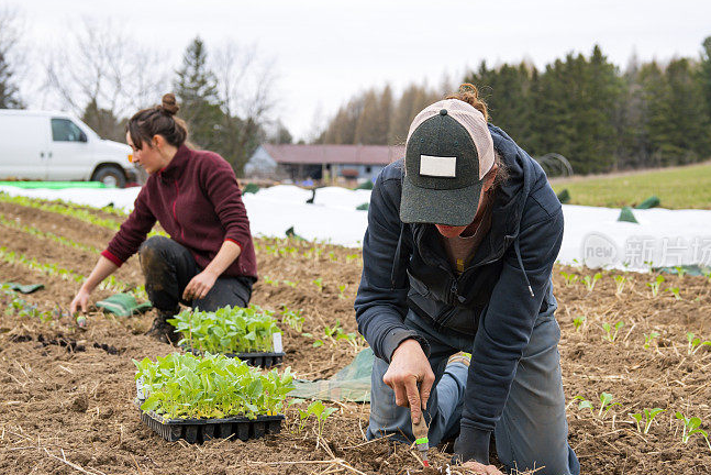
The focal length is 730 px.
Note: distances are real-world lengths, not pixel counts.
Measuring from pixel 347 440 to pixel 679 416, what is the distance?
1175 millimetres

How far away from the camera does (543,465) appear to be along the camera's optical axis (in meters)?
2.43

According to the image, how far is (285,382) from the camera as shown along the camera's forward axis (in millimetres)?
2482

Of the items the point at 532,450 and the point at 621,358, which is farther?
the point at 621,358

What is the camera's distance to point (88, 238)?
10110 mm

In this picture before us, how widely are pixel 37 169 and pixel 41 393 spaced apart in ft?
51.0

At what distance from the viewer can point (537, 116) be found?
4060 cm

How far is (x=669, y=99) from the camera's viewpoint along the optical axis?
42.6 metres

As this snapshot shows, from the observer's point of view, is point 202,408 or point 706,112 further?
point 706,112

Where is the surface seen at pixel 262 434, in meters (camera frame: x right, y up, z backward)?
(-0.32, -0.67, -2.51)

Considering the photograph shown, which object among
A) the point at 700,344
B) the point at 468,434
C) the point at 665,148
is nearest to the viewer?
the point at 468,434

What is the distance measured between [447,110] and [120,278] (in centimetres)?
545

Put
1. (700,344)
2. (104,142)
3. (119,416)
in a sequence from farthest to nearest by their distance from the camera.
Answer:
(104,142) > (700,344) > (119,416)

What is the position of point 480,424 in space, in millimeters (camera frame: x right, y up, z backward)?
(396, -592, -2292)

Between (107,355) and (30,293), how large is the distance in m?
2.79

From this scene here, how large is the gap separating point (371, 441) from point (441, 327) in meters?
0.47

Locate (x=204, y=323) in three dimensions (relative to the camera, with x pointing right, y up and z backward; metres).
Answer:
(-0.69, -0.40, -3.39)

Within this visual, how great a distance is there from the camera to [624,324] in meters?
4.16

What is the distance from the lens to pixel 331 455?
225 centimetres

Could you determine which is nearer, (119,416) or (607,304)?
(119,416)

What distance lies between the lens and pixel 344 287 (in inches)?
193

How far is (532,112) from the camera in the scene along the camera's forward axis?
132 ft

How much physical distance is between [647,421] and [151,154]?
107 inches
